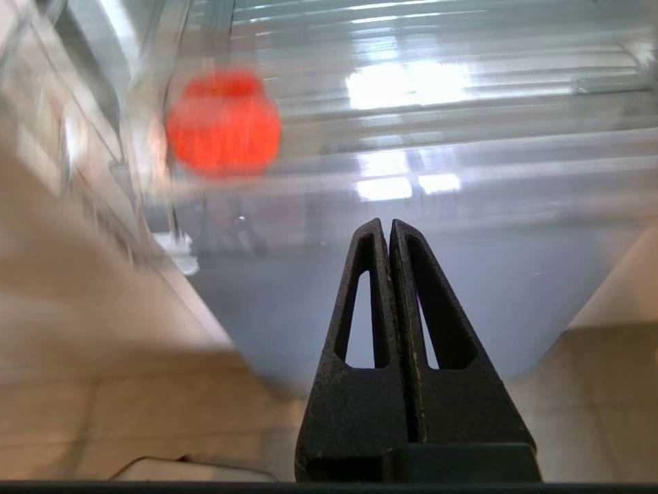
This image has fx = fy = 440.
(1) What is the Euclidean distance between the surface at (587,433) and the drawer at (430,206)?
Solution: 0.798 m.
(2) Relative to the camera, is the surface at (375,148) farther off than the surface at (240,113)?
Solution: Yep.
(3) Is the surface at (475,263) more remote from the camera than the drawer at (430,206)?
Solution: Yep.
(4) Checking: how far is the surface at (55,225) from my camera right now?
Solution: 0.618 m.
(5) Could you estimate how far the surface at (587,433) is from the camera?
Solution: 0.951 m.
